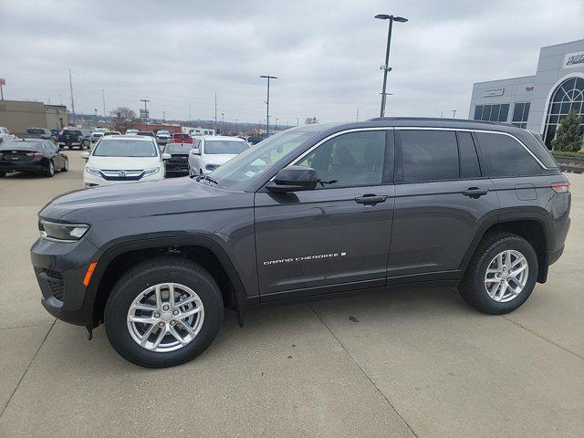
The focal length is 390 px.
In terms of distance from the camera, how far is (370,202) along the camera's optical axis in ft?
10.5

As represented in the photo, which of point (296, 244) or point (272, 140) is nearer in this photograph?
point (296, 244)

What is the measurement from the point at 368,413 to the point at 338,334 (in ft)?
3.19

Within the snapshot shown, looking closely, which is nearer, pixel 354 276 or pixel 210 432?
pixel 210 432

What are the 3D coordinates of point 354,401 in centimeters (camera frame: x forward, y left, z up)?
(259, -41, -119)

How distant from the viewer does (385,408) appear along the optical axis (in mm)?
2529

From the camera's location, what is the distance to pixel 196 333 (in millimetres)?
2928

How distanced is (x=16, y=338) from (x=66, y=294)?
40.6 inches

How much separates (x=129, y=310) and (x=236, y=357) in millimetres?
888

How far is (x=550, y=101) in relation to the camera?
124ft

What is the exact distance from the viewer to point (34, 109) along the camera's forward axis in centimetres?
6581

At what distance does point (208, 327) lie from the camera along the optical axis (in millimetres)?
2934

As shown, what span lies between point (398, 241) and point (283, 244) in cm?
103

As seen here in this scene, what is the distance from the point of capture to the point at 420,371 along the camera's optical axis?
292 centimetres

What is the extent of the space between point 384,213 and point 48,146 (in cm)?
1533

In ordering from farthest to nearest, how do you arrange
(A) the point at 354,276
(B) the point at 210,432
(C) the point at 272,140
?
(C) the point at 272,140 → (A) the point at 354,276 → (B) the point at 210,432

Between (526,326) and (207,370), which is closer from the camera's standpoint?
(207,370)

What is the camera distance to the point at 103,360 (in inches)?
117

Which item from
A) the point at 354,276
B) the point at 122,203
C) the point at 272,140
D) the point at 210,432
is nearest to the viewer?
the point at 210,432

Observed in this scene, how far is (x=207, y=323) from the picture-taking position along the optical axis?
9.61ft

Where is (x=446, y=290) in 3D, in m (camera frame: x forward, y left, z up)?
(4.52, -1.77, -0.82)

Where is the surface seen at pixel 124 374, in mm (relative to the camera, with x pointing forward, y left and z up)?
(2824, 1198, -1113)

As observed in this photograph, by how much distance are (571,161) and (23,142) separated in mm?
29217
